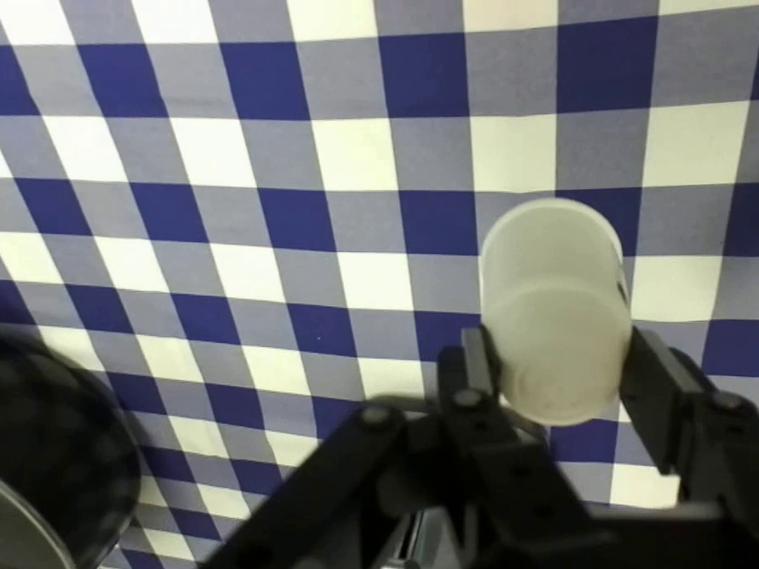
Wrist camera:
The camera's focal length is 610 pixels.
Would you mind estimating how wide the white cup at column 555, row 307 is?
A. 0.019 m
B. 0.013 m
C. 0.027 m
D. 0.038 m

D.

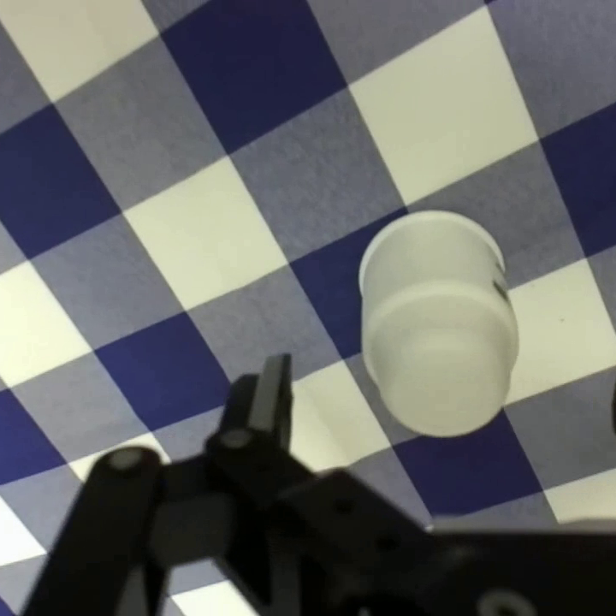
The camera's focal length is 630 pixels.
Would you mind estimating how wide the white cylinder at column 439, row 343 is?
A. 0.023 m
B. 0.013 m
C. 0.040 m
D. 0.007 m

C.

